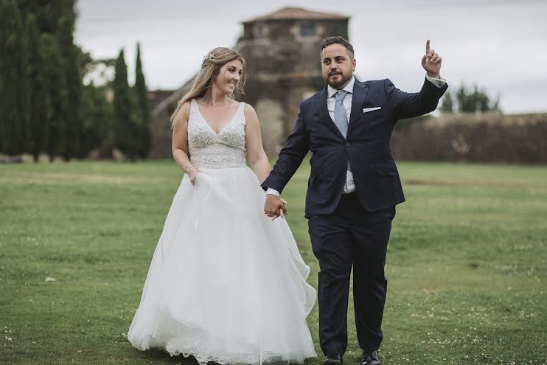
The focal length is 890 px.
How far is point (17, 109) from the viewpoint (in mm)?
32699

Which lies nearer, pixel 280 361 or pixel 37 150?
pixel 280 361

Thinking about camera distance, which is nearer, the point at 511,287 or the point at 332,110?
the point at 332,110

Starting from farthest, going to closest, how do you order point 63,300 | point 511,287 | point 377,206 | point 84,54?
point 84,54, point 511,287, point 63,300, point 377,206

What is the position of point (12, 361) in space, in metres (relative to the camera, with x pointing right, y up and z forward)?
(-1.83, -1.26, 6.27)

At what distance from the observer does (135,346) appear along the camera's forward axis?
681 cm

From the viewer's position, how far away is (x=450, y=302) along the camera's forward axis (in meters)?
9.72

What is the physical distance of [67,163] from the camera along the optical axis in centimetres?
3201

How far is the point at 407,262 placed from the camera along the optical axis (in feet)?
43.3

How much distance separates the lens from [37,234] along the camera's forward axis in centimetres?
1395

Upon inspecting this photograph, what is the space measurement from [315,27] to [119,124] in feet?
100

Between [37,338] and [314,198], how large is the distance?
257cm

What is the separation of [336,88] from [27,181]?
611 inches

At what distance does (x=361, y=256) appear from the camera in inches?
256

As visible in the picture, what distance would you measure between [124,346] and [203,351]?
3.13 feet

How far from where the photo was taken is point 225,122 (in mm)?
7055

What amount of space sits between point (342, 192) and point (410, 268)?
6.58m

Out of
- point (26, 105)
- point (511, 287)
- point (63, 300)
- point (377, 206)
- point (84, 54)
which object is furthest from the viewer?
point (84, 54)

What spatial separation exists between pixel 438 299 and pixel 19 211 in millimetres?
8884

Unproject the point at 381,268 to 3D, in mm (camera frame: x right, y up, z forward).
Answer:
(798, -637, 6579)

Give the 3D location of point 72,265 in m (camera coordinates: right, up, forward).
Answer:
(-2.62, -1.09, 11.63)

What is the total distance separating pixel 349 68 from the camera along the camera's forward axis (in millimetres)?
6462

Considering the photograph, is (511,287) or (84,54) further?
(84,54)
